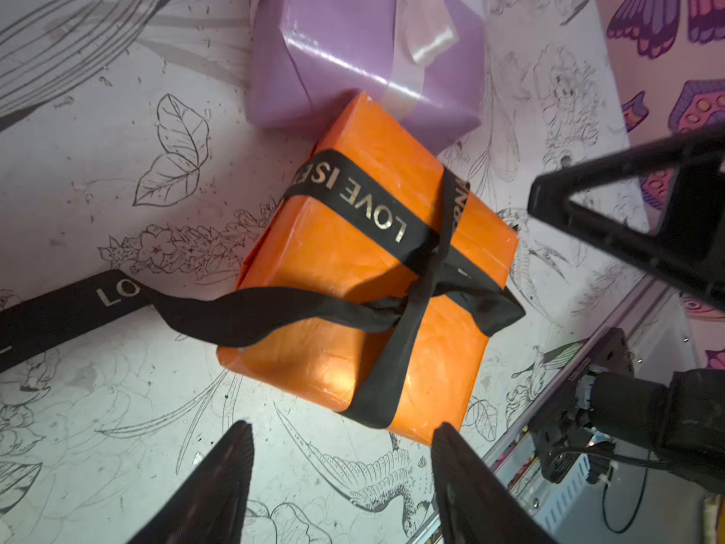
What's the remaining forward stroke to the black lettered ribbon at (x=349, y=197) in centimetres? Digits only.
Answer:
7.9
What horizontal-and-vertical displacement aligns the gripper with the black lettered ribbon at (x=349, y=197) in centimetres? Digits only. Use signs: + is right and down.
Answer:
(0.2, -5.1)
